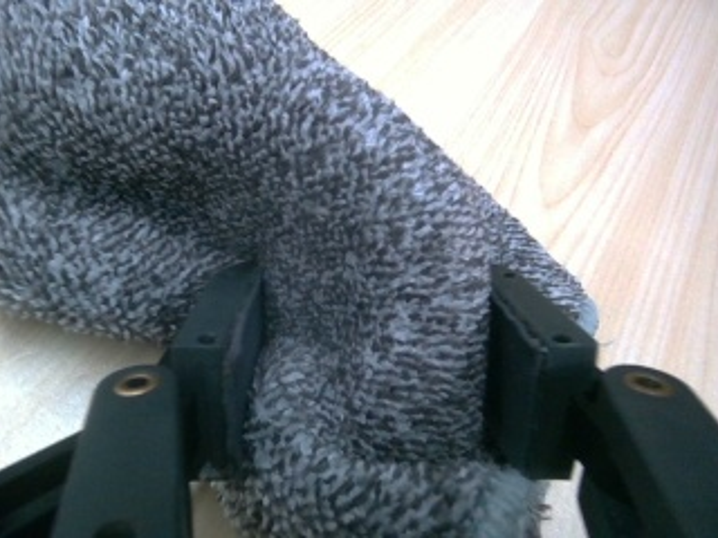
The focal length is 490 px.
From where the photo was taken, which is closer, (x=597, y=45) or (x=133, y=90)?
(x=133, y=90)

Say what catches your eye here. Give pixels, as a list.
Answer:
- cloth (290, 202)

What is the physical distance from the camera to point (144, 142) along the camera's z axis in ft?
0.25

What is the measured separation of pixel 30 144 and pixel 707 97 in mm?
251

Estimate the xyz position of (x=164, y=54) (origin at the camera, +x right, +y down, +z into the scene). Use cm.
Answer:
(-3.0, -3.3, 7.3)

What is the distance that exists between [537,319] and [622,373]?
0.01 meters

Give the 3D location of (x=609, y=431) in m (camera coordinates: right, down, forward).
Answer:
(0.031, 0.020, 0.064)

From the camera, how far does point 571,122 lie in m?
0.18

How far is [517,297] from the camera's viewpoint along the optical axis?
0.08 meters

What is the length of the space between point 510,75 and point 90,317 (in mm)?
169

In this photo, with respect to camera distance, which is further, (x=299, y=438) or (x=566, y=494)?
(x=566, y=494)

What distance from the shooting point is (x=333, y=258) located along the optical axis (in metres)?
0.08

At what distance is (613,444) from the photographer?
6.2cm

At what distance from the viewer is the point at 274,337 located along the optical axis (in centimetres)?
8.6

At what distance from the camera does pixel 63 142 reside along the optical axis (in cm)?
7.7

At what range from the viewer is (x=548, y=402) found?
71mm

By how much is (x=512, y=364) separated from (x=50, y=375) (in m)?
0.09

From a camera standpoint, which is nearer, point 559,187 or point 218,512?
point 218,512
